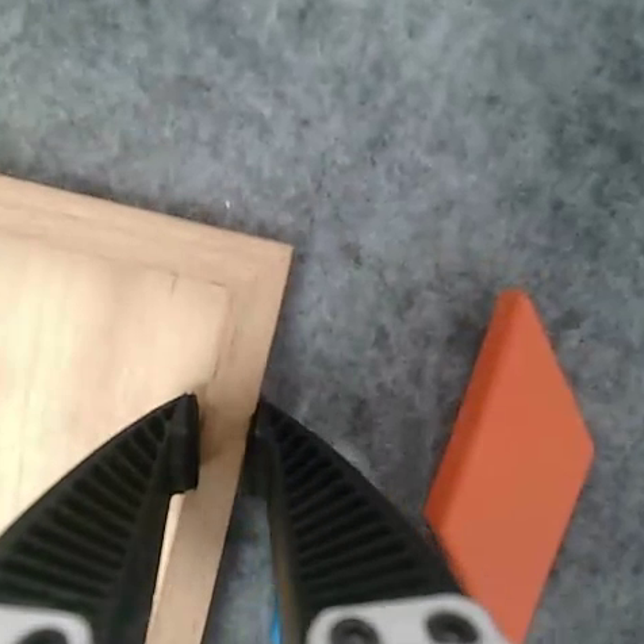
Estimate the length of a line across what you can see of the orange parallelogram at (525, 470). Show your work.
True size ≈ 2.7 cm
Edge pixels: (447, 443), (581, 490)
Apparent size = √((581 - 447)² + (490 - 443)²) = 142 px
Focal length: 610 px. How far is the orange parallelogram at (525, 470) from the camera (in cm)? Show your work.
Depth = focal length × true size / apparent size = 610 × 2.7 / 142 = 11.6 cm
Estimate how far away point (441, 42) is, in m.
0.12
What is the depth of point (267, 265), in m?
0.11
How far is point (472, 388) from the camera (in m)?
0.12
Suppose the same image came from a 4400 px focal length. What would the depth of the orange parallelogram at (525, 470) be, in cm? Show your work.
Depth = focal length × true size / apparent size = 4400 × 2.7 / 142 = 83.7 cm
